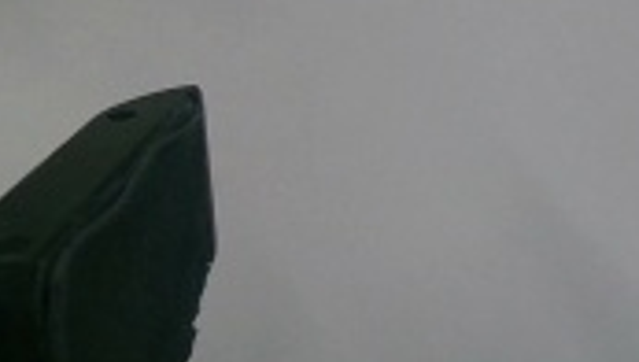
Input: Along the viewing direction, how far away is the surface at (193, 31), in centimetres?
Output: 22.1 centimetres
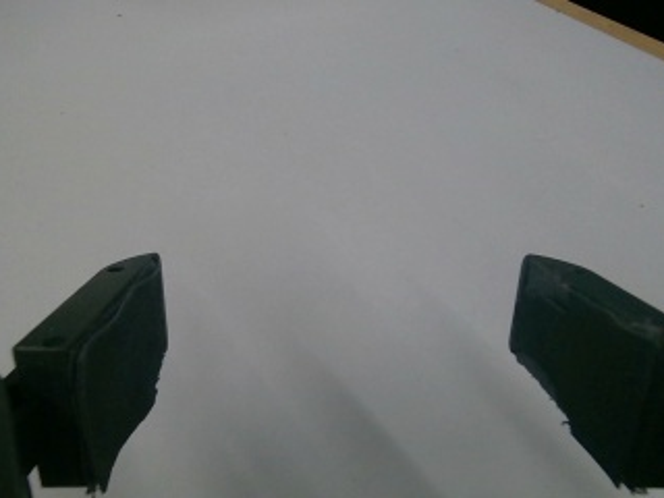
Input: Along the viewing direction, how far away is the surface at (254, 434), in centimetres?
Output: 12.2 centimetres
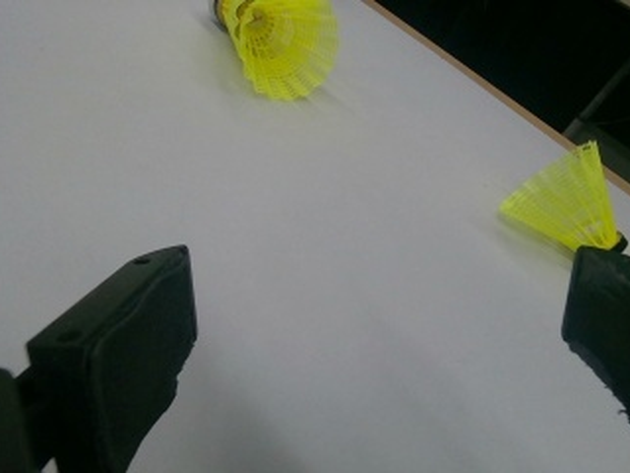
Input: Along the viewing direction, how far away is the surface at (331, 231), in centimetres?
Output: 20.4 centimetres
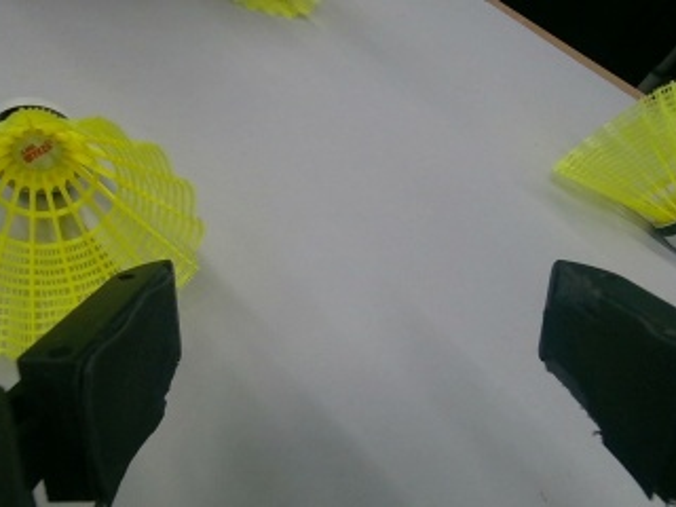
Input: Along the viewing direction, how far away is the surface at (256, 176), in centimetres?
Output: 18.3 centimetres
